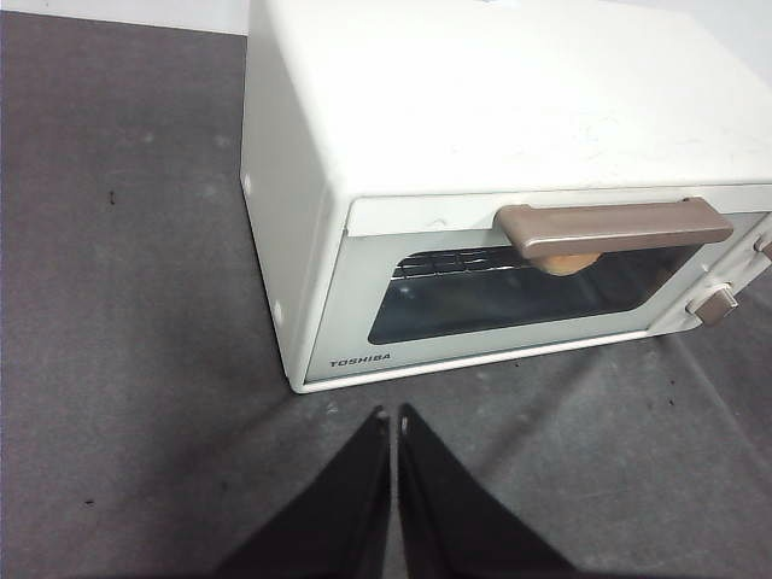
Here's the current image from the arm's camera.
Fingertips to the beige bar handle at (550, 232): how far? About 15.1 cm straight-line.
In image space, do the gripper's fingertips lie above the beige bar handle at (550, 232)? No.
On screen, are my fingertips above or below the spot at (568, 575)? The fingertips appear above the spot at (568, 575) in the camera image.
